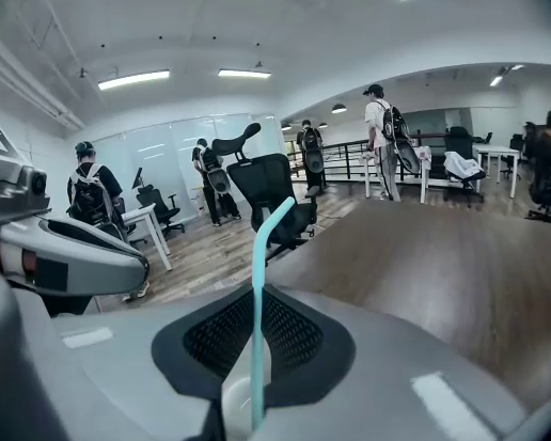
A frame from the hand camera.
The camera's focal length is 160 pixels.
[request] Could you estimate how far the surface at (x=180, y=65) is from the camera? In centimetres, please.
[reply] About 213.3 cm.
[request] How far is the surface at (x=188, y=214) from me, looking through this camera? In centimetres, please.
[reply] About 335.9 cm.
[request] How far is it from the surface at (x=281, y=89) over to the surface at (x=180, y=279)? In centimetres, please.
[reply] About 501.0 cm.
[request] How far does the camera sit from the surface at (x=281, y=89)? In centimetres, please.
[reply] About 373.7 cm.
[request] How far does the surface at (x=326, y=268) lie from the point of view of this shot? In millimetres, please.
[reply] About 291 mm.
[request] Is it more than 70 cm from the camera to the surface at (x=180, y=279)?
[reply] Yes.
